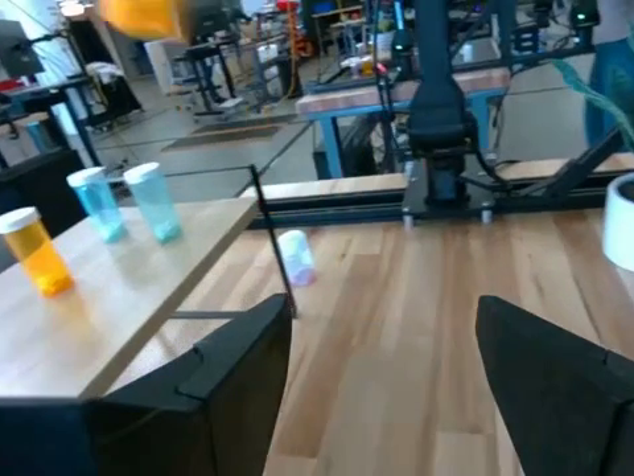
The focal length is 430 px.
camera range to the orange bottle seen at (36, 251): 32.5 centimeters
camera range to the point at (285, 126): 444.5 centimeters
camera range to the point at (211, 60): 525.1 centimeters
camera range to the point at (185, 296): 31.4 centimeters
